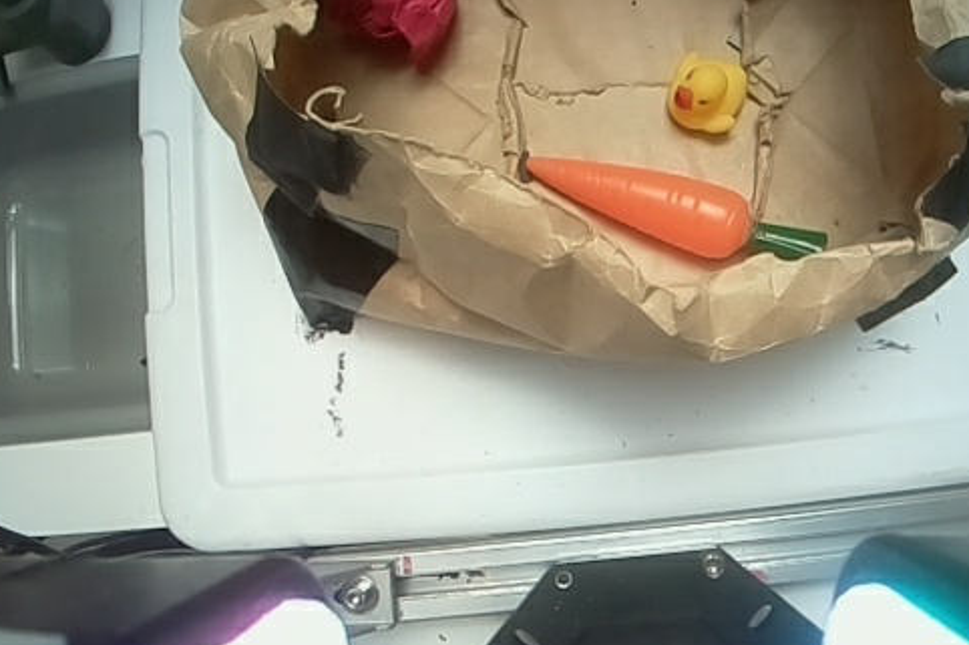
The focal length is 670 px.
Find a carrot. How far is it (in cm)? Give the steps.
Position in the image: (702, 218)
Edges: (663, 240), (684, 177)
Apparent size = √((684 - 663)² + (240 - 177)²) = 66 px
True size ≈ 2.7 cm
Distance = focal length · true size / apparent size = 670 · 2.7 / 66 = 27.4 cm
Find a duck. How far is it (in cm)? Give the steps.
Position in the image: (706, 91)
Edges: (697, 129), (716, 61)
Apparent size = √((716 - 697)² + (129 - 61)²) = 71 px
True size ≈ 2.8 cm
Distance = focal length · true size / apparent size = 670 · 2.8 / 71 = 26.4 cm
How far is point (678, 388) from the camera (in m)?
0.281
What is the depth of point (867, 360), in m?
0.280
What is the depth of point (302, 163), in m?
0.173
